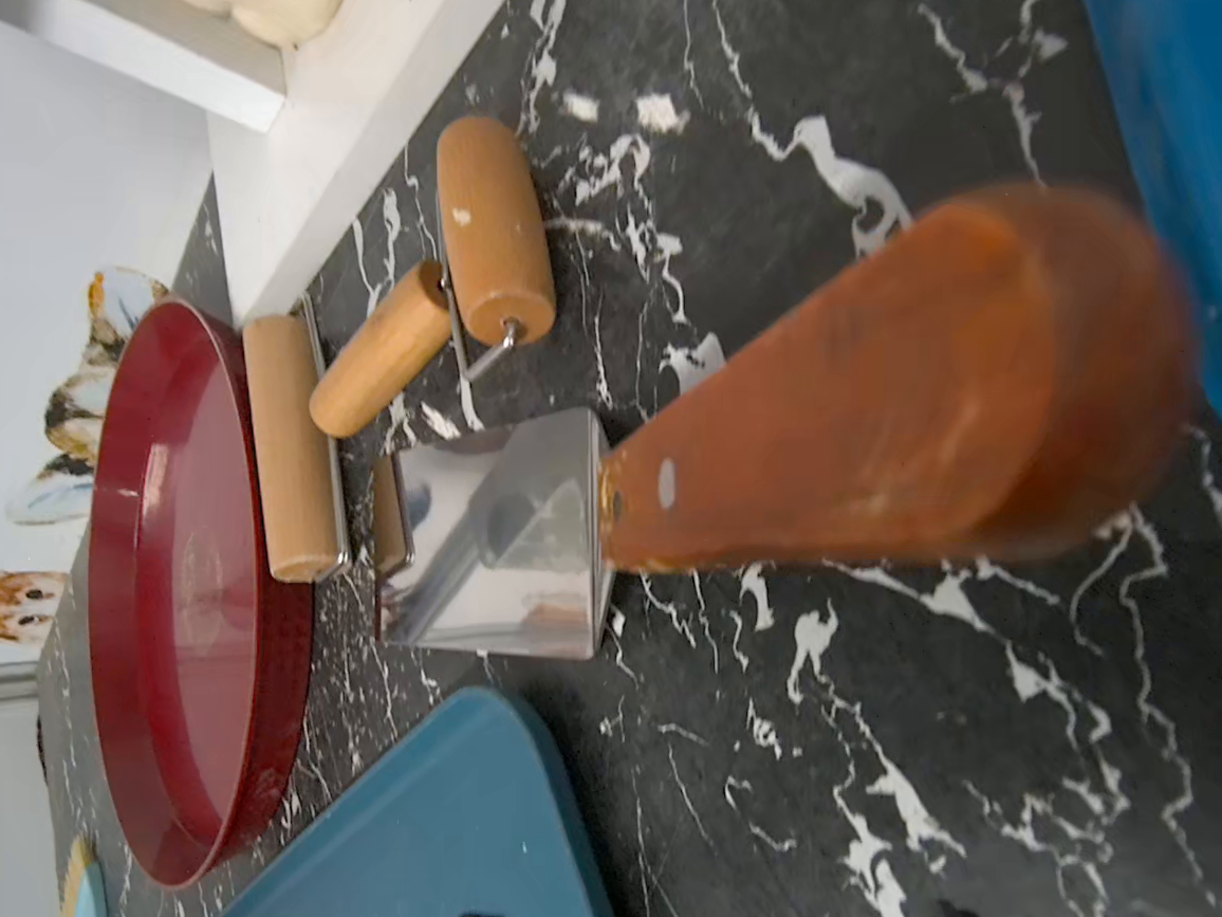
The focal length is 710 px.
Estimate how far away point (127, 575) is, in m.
0.495
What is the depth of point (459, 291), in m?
0.210
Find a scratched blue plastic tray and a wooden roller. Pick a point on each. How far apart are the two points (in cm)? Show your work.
Scratched blue plastic tray: pixel (456, 831), depth ≈ 24.9 cm
Wooden roller: pixel (498, 258), depth ≈ 20.4 cm
Offset in the image plane ≈ 17.3 cm
Depth offset = 24.9 - 20.4 = 4.5 cm
Distance = √(offset in the image plane² + depth offset²) = √(17.3² + 4.5²) = 17.9 cm
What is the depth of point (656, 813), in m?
0.198
